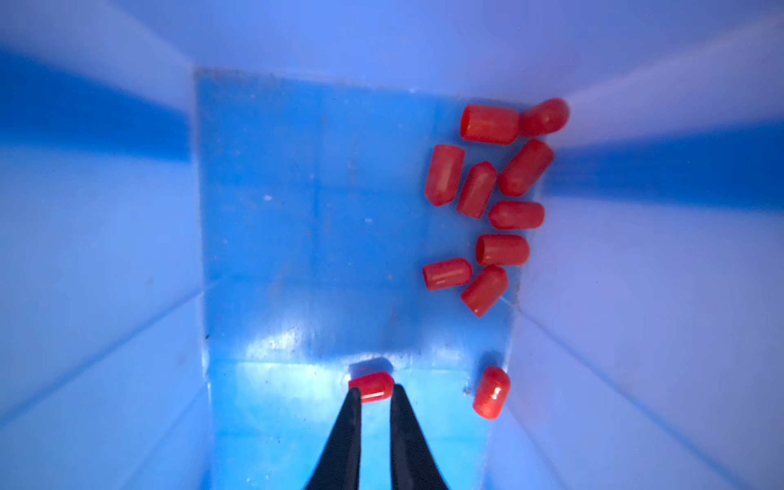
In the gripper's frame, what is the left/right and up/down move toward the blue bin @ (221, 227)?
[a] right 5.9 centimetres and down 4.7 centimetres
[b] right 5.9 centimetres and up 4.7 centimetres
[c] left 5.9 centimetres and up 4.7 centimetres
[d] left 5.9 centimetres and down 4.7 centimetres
c

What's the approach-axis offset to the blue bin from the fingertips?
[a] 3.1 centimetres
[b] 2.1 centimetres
a

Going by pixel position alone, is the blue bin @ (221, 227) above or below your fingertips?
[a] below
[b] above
b

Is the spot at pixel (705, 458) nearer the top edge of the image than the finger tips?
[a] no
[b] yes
a

